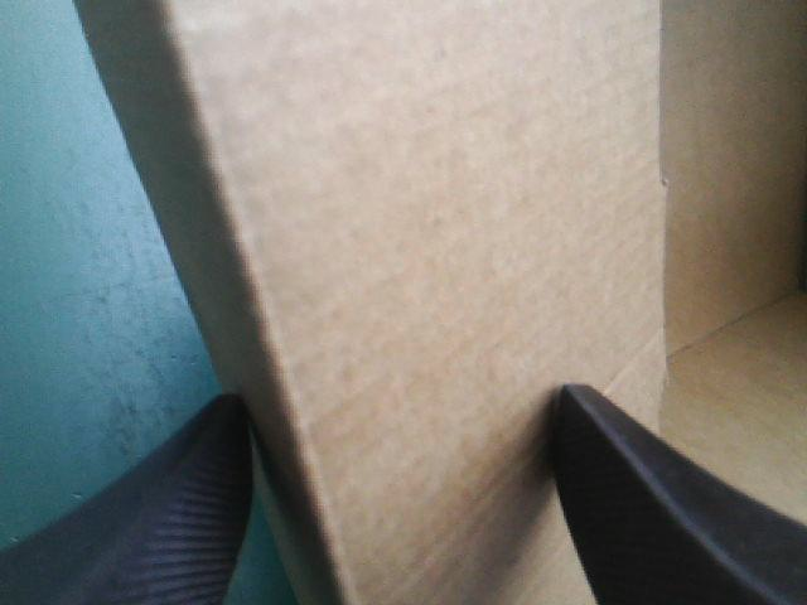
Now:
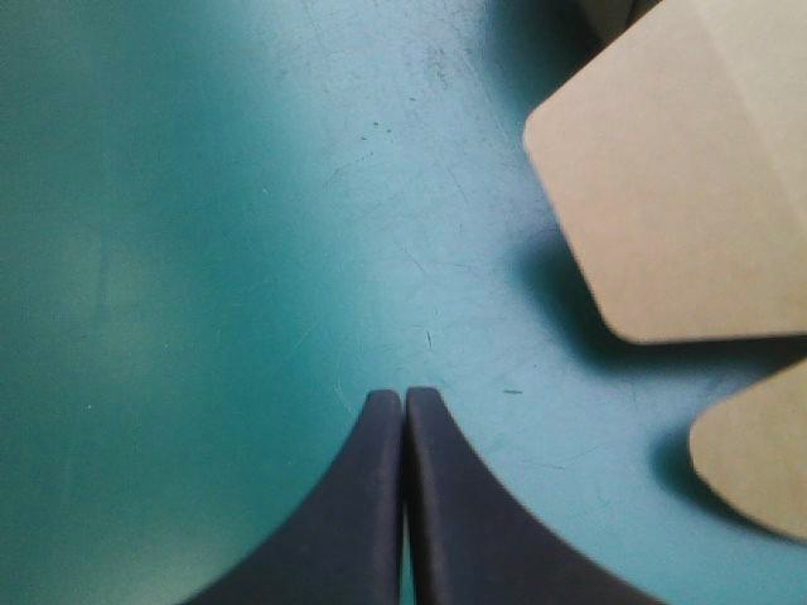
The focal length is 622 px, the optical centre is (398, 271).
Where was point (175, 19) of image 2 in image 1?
out of view
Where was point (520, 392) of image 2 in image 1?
out of view
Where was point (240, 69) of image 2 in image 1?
out of view
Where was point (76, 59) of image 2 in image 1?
out of view
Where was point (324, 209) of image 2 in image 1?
out of view
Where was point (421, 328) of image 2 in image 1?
out of view
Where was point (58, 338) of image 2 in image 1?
out of view
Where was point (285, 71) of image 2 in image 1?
out of view
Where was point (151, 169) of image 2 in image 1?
out of view
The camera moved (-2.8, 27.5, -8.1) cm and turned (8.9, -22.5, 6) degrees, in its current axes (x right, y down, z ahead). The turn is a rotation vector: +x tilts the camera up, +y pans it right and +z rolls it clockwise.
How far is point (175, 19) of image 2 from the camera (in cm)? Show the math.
Same point in image 1: out of view, so can't triangulate
Depth ≈ 45.5 cm
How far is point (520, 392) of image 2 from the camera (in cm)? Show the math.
Same point in image 1: out of view, so can't triangulate
Depth ≈ 31.4 cm
